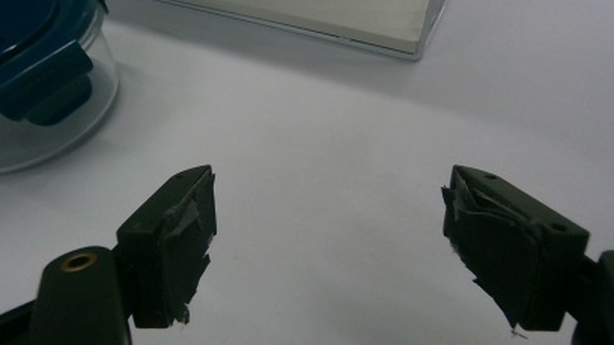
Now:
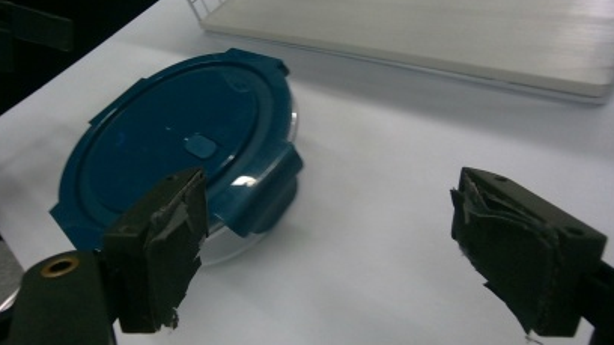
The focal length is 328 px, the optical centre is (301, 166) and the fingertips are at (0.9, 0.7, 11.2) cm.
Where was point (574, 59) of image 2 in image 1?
[397, 22]
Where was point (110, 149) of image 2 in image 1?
out of view
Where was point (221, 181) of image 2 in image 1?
out of view
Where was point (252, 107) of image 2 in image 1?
[48, 11]
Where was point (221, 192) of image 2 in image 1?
out of view
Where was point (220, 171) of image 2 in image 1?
out of view
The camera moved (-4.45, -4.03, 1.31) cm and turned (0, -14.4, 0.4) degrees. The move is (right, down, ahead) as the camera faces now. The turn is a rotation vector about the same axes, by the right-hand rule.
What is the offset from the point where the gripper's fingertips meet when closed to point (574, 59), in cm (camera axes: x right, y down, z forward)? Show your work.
Match in image 1: (397, 22)
Lens distortion: small
Corrected for the turn = (397, 22) rotated by (0, 14.4, -0.4) degrees = (495, 4)
Parallax in x = 495 - 574 = -79 px
Pixels from centre = 495 - 301 = 194 px
Depth = (focal length · move right - pixels from centre · move ahead) / parallax = (328 · (-4.45) - 194 · 1.31) / (-79) = (-1459.6 - 254.14) / (-79) = -1713.74 / (-79) = 21.7 cm
Right of the camera = (x - centre x) · depth / focal length = (574 - 301) · 21.7 / 328 = 18.1 cm
Down from the camera = (y - centre y) · depth / focal length = (59 - 166) · 21.7 / 328 = -7.1 cm
From the fingertips = (right, down, depth) - fingertips = (18.1, -7.1, 21.7) - (0.9, 0.7, 11.2) = (17.2, -7.8, 10.5) cm
Is that point where the fingertips would close? no
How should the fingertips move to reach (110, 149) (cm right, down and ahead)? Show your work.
Match in image 1: out of view, so can't triangulate
Depth by eye ≈ 19.7 cm
Right of the camera = (x - centre x) · depth / focal length = (110 - 301) · 19.7 / 328 = -11.5 cm
Down from the camera = (y - centre y) · depth / focal length = (149 - 166) · 19.7 / 328 = -1.0 cm
From the fingertips = (right, down, depth) - fingertips = (-11.5, -1.0, 19.7) - (0.9, 0.7, 11.2) = (-12.4, -1.7, 8.5) cm
Is that point where the fingertips would close? no
